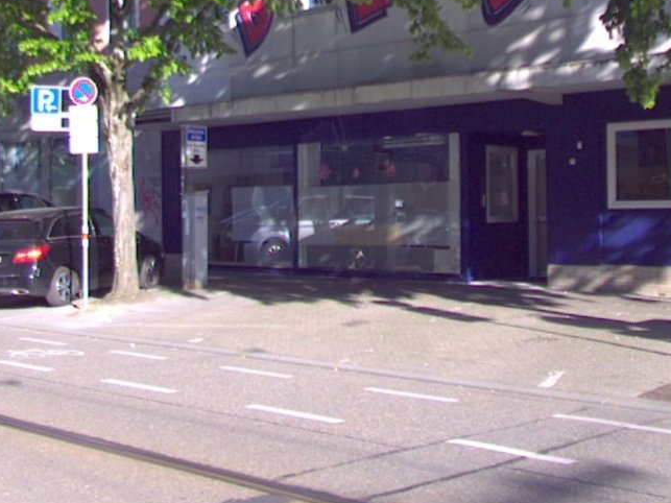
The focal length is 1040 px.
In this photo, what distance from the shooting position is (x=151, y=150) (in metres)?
23.9

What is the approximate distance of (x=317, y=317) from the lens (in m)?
14.8

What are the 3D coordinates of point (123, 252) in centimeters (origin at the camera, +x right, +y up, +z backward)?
(-333, 0, -1668)

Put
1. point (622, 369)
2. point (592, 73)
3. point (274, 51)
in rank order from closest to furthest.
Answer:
point (622, 369)
point (592, 73)
point (274, 51)

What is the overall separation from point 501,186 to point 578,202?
3169mm

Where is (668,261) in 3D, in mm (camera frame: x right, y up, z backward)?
(4962, -135, -15325)

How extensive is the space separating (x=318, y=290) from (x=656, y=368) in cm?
960

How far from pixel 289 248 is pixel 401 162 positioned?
13.2ft

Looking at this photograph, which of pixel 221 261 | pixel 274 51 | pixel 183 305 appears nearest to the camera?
pixel 183 305

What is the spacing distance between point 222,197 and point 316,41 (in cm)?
553

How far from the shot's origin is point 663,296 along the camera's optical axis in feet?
50.2

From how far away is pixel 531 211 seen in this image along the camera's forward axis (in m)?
18.9

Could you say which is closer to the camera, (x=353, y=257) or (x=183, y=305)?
(x=183, y=305)

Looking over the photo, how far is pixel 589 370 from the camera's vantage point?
10029 mm

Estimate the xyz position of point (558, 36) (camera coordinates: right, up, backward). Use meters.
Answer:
(3.58, 3.34, -16.32)

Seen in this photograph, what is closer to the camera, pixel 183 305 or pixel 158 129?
pixel 183 305

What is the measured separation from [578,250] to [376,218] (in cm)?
434

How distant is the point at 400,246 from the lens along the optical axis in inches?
745

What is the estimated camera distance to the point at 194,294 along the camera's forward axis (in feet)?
61.2

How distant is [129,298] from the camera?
54.8 ft

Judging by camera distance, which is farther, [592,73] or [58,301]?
[58,301]

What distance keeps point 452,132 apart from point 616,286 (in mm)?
3998

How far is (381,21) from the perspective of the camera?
18.9m
